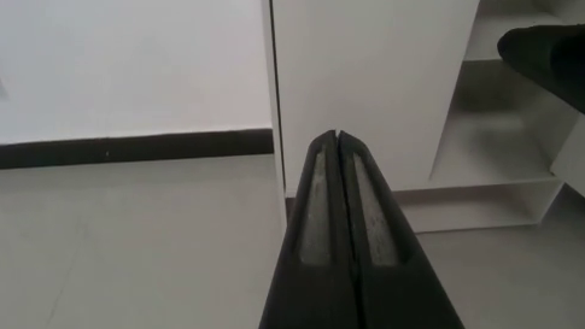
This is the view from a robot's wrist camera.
Guess how far the surface at <498, 247> is from the lens. I need it in centimetres.
Answer: around 62 centimetres
which is nearer, the grey floor tiles at pixel <101, 265> or the surface at <384, 24>
Answer: the surface at <384, 24>
Could you estimate how far the surface at <31, 327> is from the camera? I need it in centimetres.
Answer: around 55 centimetres
